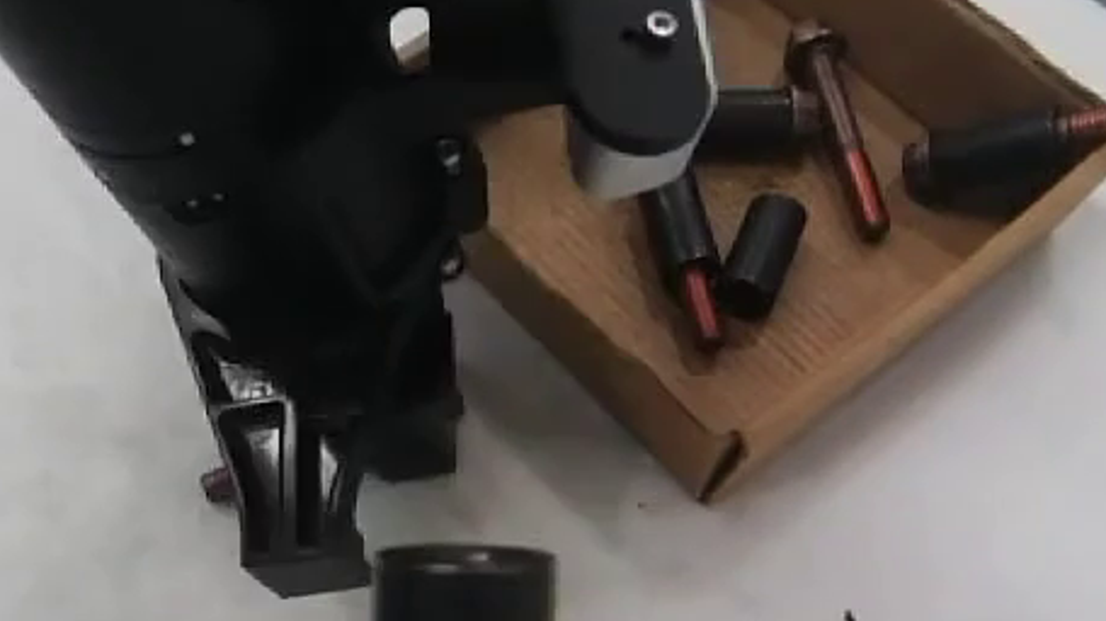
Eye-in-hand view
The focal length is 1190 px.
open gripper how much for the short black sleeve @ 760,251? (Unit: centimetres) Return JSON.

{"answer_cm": 1.7}

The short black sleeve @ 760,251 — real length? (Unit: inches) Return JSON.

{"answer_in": 1.5}

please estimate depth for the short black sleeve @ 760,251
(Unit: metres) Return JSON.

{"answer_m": 0.335}

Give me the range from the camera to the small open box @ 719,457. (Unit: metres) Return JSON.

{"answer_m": 0.297}

